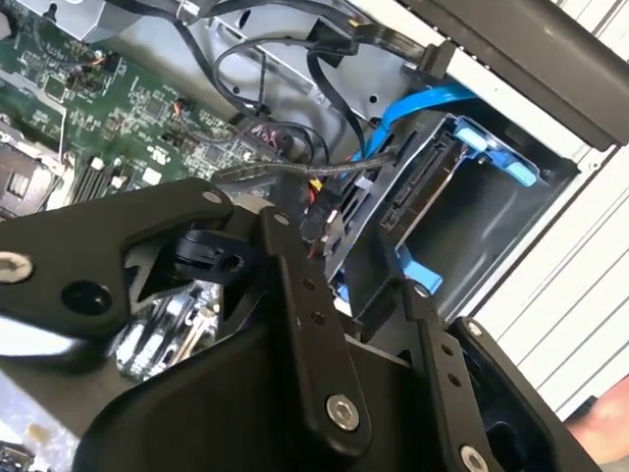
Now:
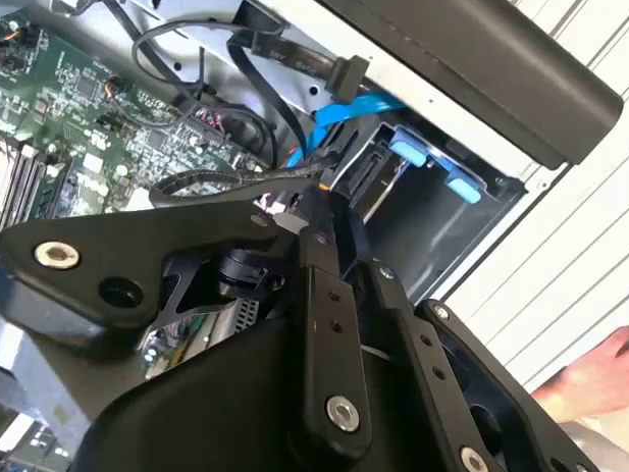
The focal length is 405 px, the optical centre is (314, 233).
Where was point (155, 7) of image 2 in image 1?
[240, 27]
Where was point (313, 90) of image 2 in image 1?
[373, 98]
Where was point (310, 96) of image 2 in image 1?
[370, 104]
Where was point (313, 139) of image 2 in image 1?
[370, 142]
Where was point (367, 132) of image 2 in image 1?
[429, 127]
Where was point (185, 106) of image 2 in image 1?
[242, 124]
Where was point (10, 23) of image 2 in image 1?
[95, 53]
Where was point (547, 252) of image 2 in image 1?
[578, 267]
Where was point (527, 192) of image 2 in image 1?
[580, 172]
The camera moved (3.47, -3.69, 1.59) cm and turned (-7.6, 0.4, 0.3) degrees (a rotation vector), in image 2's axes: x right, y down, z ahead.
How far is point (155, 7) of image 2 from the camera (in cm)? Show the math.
Match in image 1: (240, 27)
Lens distortion: small
Without the rotation = (240, 27) rotated by (7.6, -0.4, -0.3) degrees = (230, -46)
Shift in x = 230 - 155 = 75 px
Pixels from centre = 230 - 314 = -84 px
Depth = (focal length * move right - pixels from centre * move ahead) / shift = (405 * 3.47 - (-84) * 1.59) / 75 = (1405.35 - (-133.56)) / 75 = 1538.91 / 75 = 20.5 cm
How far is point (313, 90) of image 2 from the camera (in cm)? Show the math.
Match in image 1: (373, 98)
Lens distortion: small
Without the rotation = (373, 98) rotated by (7.6, -0.4, -0.3) degrees = (372, 35)
Shift in x = 372 - 313 = 59 px
Pixels from centre = 372 - 314 = 58 px
Depth = (focal length * move right - pixels from centre * move ahead) / shift = (405 * 3.47 - 58 * 1.59) / 59 = (1405.35 - 92.22) / 59 = 1313.13 / 59 = 22.3 cm
